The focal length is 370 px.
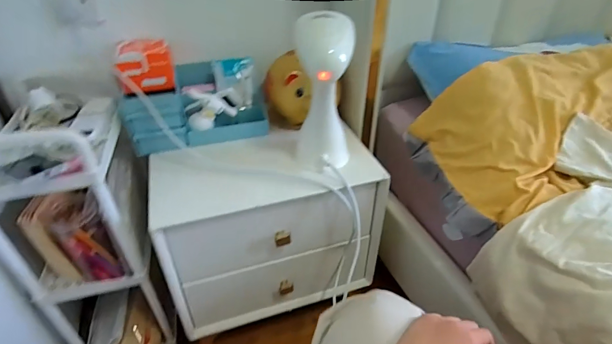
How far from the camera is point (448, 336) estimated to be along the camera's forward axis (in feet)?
1.338

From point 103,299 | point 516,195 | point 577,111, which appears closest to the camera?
point 516,195

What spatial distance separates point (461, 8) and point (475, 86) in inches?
11.73

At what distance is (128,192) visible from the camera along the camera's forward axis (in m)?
0.741

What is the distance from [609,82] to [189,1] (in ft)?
3.125

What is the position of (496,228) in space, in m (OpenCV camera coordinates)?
(0.335, 0.099, 0.635)

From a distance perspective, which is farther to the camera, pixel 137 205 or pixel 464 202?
pixel 137 205

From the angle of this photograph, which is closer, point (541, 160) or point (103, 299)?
point (541, 160)

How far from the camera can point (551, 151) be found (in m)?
0.688

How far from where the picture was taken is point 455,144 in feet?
2.437

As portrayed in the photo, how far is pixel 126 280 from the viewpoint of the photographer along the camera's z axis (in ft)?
2.466

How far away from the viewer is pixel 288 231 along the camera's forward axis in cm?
72.7

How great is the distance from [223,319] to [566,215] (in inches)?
27.76

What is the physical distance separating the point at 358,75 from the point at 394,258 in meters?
0.469

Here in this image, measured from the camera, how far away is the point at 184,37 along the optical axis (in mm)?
871

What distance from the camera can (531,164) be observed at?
2.229ft

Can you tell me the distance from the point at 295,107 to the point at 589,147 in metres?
0.593

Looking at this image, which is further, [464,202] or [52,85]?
[52,85]

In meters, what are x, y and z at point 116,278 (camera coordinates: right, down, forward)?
(-0.386, 0.217, 0.751)

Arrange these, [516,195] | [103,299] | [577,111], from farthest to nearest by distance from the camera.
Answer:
[103,299]
[577,111]
[516,195]

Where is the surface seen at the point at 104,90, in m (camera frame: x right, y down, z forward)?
(-0.431, -0.176, 0.790)

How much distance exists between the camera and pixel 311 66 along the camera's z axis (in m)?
0.591

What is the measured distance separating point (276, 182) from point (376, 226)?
246 mm
